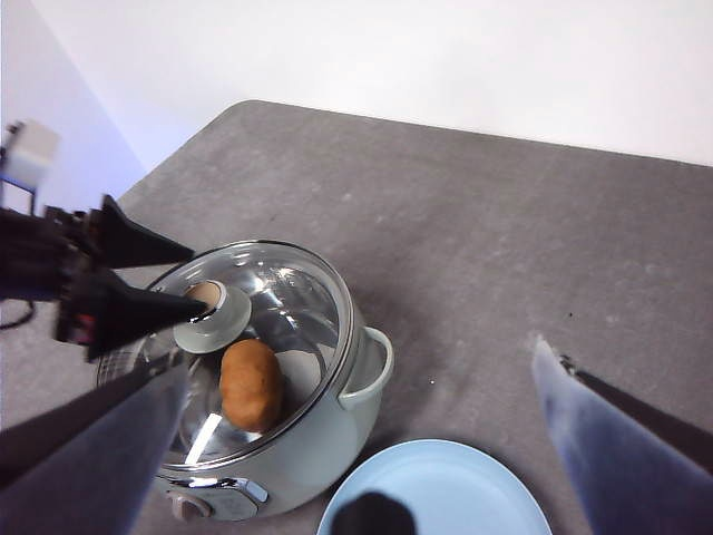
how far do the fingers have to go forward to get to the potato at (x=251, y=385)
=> I'd say 27.9 cm.
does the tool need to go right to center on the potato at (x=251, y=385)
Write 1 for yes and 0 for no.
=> 0
